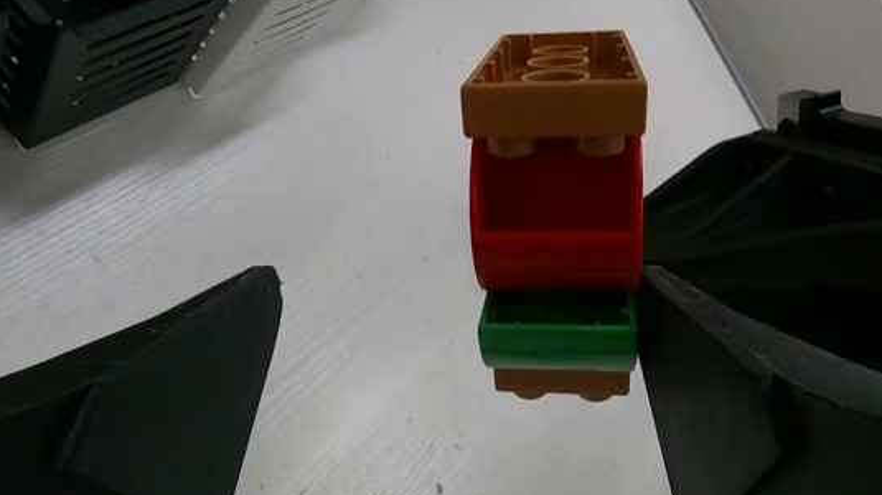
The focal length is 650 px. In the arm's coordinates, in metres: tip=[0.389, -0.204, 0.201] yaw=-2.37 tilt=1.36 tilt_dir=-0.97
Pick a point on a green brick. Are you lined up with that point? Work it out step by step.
Green brick: at (534, 330)
Going straight down, the gripper lands at: (451, 278)
Offset right in the picture ≈ -0.003 m
Offset up in the picture ≈ -0.018 m
Picture right, in the arm's axes = (cos(yaw), sin(yaw)) = (cos(-2.37), sin(-2.37)) = (-0.717, -0.697)
Picture up, in the arm's axes = (-sin(yaw), cos(yaw)) = (0.697, -0.717)
Move = offset right × picture right + offset up × picture up = -0.003 × (-0.717, -0.697) + (-0.018) × (0.697, -0.717) = (-0.010, 0.015) m
Goal = tip + move = (0.389, -0.204) + (-0.010, 0.015) = (0.379, -0.189) m
Distance to move = √((-0.010)² + 0.015²) = 0.018 m
Lined up (within 0.02 m)? 0.018 < 0.02, so yes
